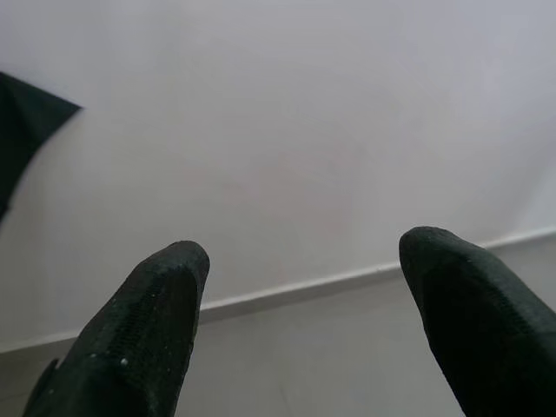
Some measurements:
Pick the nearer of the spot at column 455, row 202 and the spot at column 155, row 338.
spot at column 155, row 338

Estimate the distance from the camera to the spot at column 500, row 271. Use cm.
6.9

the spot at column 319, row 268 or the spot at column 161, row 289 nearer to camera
spot at column 161, row 289

